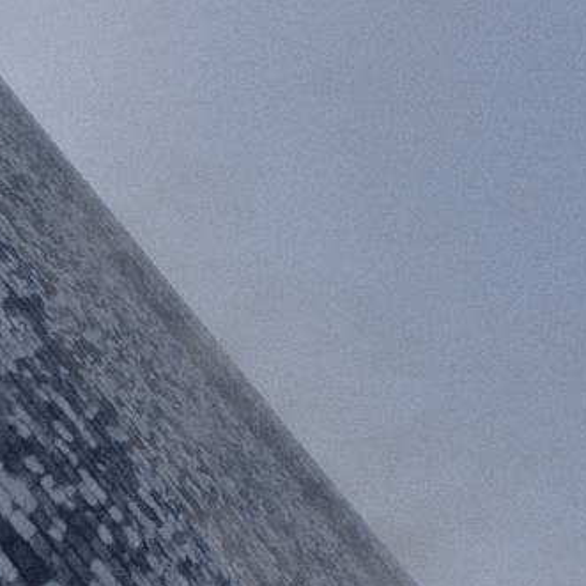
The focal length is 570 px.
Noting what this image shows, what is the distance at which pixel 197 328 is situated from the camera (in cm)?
1322

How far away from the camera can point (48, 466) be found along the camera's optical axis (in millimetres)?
6613

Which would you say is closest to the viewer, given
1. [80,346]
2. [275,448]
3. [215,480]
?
[80,346]

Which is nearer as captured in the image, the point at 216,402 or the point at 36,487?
the point at 36,487

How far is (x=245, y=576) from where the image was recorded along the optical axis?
333 inches

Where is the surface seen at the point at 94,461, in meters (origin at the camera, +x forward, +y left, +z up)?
(7.36, 2.64, -2.22)

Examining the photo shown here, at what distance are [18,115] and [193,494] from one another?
9.81 metres

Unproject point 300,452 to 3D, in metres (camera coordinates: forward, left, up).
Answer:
(13.19, -0.13, -3.75)

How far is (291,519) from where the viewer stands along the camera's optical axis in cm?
1103

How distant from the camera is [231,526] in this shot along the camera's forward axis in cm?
906

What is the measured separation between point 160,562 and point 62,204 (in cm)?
795

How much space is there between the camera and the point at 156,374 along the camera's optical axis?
411 inches

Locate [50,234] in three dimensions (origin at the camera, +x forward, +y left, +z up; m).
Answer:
(10.64, 4.61, 1.09)

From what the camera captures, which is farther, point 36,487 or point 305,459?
point 305,459

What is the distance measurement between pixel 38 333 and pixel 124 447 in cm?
209

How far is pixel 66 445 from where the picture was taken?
7.11 m

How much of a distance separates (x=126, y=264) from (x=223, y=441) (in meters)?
4.66

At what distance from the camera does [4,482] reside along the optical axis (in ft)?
19.5

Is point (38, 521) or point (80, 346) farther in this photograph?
point (80, 346)

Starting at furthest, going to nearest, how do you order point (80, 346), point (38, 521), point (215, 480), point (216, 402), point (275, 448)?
point (275, 448) → point (216, 402) → point (215, 480) → point (80, 346) → point (38, 521)

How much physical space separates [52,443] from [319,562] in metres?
6.15

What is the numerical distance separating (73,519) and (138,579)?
1083 millimetres

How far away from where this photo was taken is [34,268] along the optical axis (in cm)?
935
